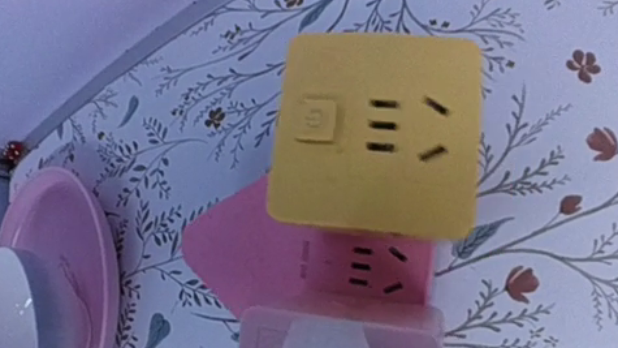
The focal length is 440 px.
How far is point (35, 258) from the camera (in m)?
0.260
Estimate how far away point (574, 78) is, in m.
0.176
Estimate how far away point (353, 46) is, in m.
0.121
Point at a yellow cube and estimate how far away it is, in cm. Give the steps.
Pixel: (376, 151)
Edge pixels: (277, 126), (478, 141)
Apparent span = sqrt((478 - 277)^2 + (141 - 126)^2) = 202 px
Physical span ≈ 5.7 cm
Depth = focal length * physical span / apparent span = 440 * 5.7 / 202 = 12.4 cm
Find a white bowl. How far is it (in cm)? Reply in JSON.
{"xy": [31, 317], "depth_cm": 23.3}
